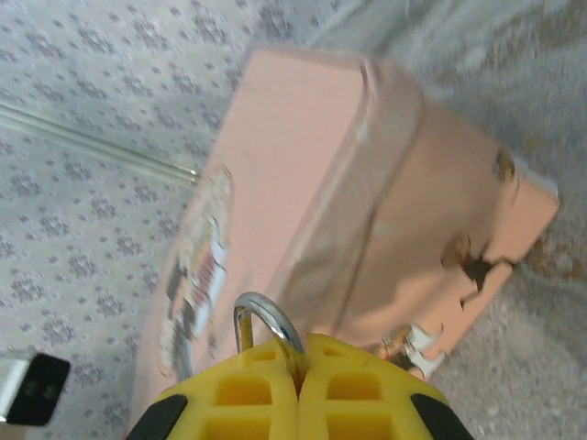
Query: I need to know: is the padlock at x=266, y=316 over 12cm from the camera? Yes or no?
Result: No.
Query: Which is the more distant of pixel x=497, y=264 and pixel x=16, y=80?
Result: Pixel x=16, y=80.
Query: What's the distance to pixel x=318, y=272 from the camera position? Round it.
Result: About 10cm.
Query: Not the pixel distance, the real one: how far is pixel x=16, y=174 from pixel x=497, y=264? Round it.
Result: About 77cm.
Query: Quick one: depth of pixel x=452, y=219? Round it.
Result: About 10cm.
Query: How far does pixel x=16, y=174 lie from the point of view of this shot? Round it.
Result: About 63cm.
